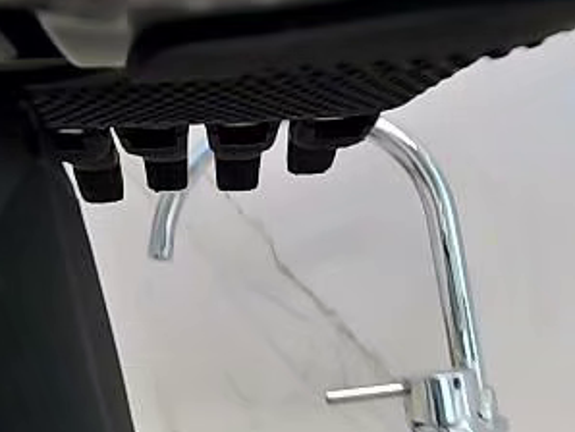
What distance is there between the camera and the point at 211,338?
2.127ft

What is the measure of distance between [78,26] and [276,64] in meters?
0.021

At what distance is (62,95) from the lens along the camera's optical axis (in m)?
0.063

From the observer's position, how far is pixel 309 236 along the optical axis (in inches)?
23.26

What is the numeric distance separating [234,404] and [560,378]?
1.039 ft

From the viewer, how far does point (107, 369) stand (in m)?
0.063

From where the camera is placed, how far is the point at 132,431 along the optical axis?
0.068m

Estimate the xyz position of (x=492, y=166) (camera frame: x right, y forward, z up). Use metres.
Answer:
(0.161, 0.504, 0.037)

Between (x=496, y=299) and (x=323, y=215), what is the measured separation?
0.174m

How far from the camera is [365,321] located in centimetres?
55.3

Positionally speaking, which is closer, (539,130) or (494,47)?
(494,47)

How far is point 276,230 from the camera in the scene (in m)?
0.611

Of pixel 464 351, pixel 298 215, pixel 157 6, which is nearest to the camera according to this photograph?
pixel 157 6

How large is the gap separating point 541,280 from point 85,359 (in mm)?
471

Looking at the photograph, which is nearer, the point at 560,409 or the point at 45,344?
the point at 45,344

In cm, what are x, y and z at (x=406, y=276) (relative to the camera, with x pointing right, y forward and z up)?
(10.4, 53.5, -5.5)

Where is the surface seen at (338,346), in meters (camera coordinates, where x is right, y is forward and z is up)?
(0.049, 0.564, -0.126)

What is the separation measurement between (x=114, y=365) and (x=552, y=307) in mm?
465

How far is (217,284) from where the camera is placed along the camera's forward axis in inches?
25.51

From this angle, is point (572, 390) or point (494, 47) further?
point (572, 390)

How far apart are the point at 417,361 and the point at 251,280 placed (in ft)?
0.626

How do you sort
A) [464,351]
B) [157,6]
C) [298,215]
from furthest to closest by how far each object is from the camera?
[298,215], [464,351], [157,6]

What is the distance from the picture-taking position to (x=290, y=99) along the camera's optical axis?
80 mm
